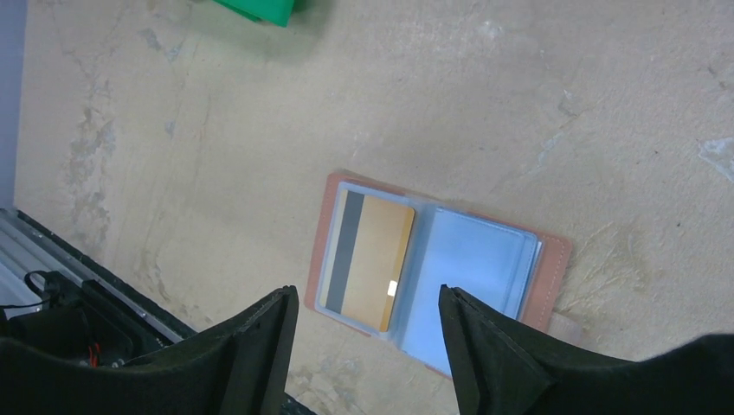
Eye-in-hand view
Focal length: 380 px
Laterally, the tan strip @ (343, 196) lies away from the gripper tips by 1.9 cm left.
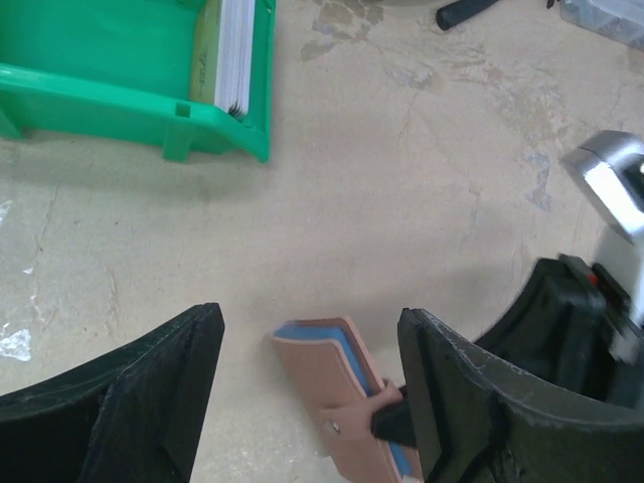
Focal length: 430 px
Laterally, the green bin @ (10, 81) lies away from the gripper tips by 13.0 cm left.
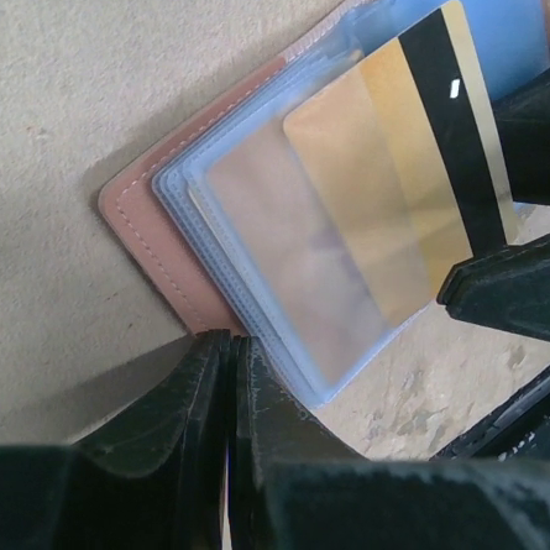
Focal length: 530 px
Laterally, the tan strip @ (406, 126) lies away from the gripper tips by 4.7 cm right.
